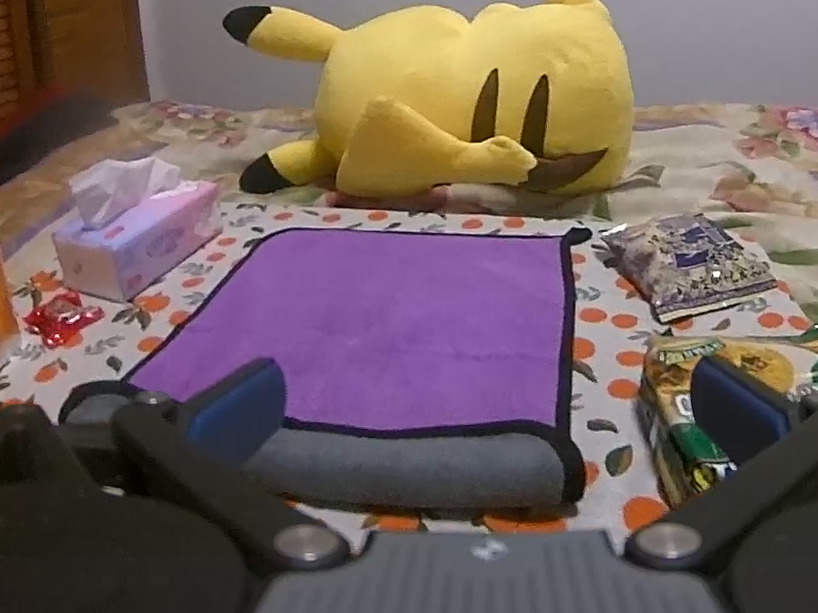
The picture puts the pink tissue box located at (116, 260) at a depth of 0.449 m.
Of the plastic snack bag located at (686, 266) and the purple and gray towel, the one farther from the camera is the plastic snack bag.
